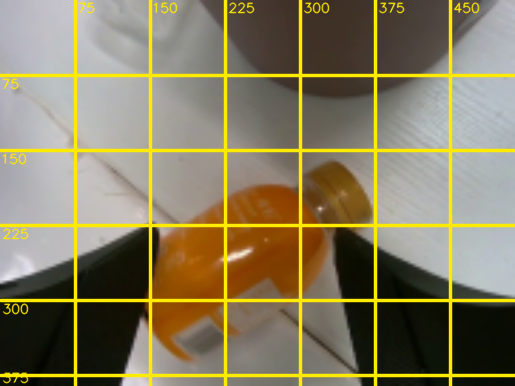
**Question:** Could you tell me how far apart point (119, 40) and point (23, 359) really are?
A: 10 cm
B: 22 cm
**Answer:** B: 22 cm

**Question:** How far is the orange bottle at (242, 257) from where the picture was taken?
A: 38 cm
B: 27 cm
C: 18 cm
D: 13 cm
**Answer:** D: 13 cm

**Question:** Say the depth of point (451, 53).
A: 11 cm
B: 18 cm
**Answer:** B: 18 cm

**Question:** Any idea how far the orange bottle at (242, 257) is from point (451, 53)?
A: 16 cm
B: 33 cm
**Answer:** A: 16 cm

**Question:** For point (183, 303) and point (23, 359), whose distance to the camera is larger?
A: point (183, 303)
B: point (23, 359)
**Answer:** A: point (183, 303)

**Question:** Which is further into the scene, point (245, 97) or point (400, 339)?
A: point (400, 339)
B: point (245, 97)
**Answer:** B: point (245, 97)

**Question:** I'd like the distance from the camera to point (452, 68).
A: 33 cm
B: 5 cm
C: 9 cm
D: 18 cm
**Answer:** D: 18 cm

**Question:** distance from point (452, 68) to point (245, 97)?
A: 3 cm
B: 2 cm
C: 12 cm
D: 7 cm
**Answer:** C: 12 cm

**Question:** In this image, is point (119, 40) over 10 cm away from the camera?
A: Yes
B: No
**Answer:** A: Yes

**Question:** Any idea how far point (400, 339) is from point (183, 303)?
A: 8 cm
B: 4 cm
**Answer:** A: 8 cm

